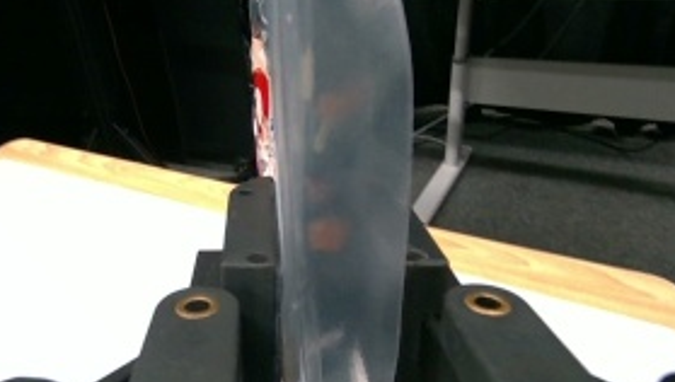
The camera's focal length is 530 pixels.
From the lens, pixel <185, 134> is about six feet away.
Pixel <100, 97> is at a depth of five feet.
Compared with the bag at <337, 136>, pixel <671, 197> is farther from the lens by five feet.
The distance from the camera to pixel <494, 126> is seven feet.
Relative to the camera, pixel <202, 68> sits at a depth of five feet.
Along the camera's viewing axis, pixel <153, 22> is five feet out.
